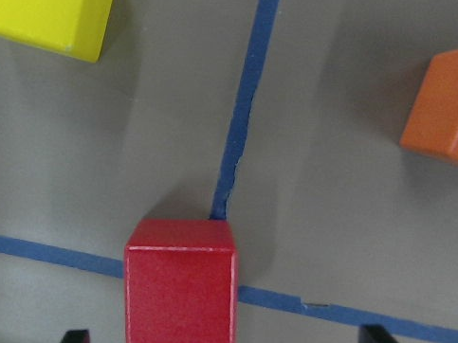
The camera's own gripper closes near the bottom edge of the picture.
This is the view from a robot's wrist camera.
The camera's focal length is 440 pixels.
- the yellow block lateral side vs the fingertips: left
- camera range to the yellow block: 6.9 inches
